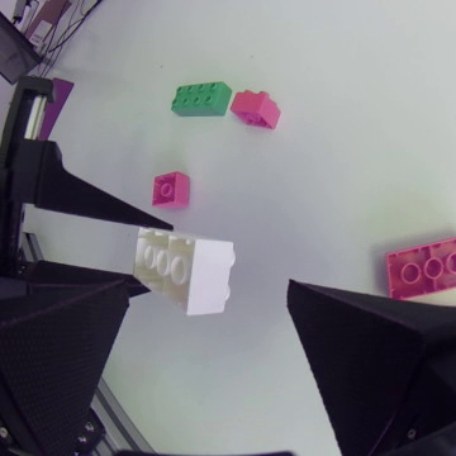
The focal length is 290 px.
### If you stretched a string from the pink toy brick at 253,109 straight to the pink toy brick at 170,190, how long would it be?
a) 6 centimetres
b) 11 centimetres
b

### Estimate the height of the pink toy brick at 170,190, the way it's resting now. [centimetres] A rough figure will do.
2 centimetres

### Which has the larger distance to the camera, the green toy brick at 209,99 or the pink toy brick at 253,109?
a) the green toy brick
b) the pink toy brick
a

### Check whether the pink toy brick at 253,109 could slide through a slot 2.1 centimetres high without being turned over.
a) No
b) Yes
a

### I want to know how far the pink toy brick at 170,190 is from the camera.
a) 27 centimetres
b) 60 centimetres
a

